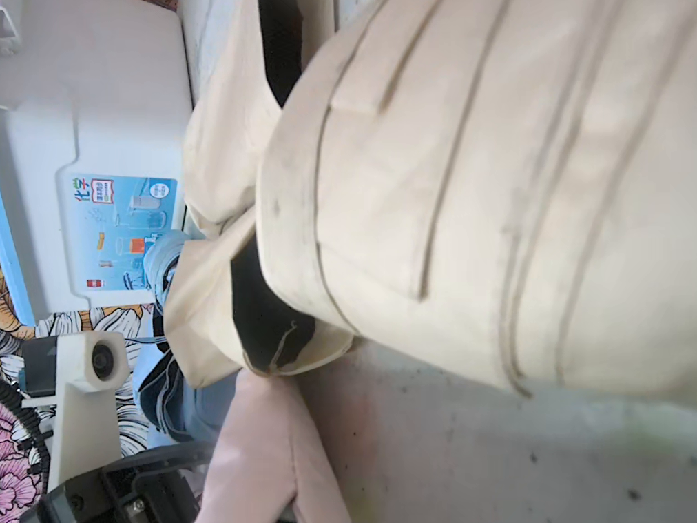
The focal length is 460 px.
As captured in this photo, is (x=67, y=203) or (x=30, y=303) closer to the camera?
(x=67, y=203)

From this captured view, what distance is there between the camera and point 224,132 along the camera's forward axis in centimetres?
24.5

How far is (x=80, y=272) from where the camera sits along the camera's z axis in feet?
1.686

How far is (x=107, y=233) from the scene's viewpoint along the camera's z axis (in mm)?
486

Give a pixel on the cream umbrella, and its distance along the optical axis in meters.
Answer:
(624, 156), 0.048 meters

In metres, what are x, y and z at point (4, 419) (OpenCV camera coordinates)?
(-0.530, 0.225, 0.637)

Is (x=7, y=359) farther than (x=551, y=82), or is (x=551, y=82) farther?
(x=7, y=359)

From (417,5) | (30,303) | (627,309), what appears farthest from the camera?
(30,303)

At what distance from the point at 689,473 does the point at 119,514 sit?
230mm

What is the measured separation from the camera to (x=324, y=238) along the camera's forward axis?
8.8cm

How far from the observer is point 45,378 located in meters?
0.236

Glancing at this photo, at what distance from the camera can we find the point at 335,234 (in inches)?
3.35

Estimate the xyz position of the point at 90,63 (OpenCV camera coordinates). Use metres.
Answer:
(-0.227, -0.158, 0.414)

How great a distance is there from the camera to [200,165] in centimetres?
28.2

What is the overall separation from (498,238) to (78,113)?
16.72 inches

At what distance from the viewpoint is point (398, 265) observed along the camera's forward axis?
2.82 inches

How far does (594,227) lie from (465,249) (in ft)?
0.050
